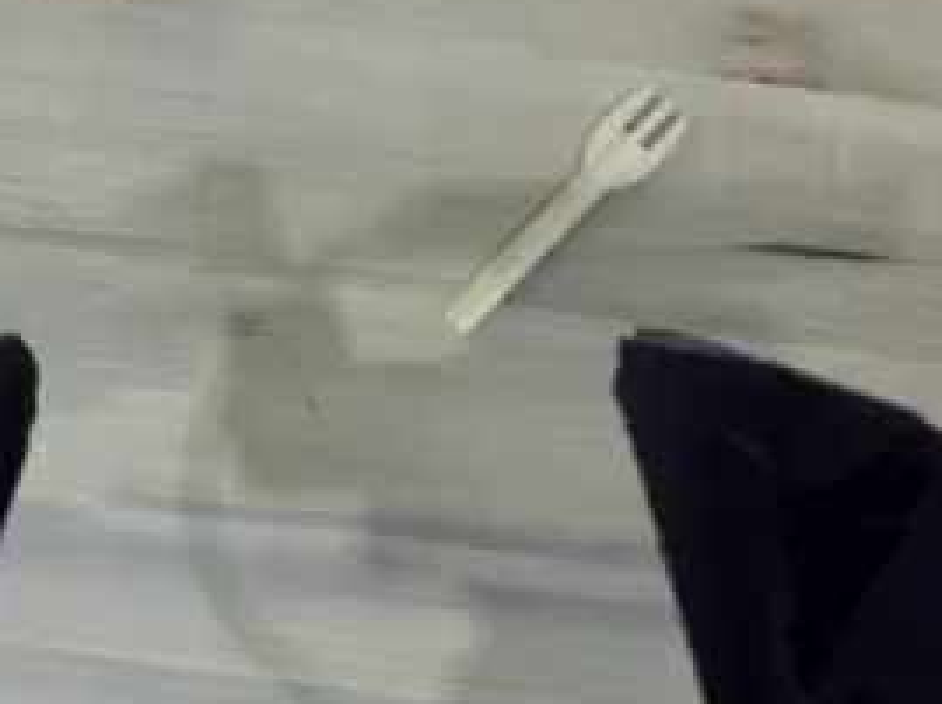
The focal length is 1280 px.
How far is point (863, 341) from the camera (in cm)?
46.2
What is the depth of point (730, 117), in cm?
46.1
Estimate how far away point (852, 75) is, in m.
0.461
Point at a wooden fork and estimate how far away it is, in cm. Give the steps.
Position in the image: (639, 127)
Edge pixels: (449, 320), (667, 102)
Size in pixels = √((667 - 449)² + (320 - 102)²) = 308 px
True size ≈ 11.0 cm
Depth = focal length · true size / size in pixels = 1280 · 11.0 / 308 = 45.7 cm
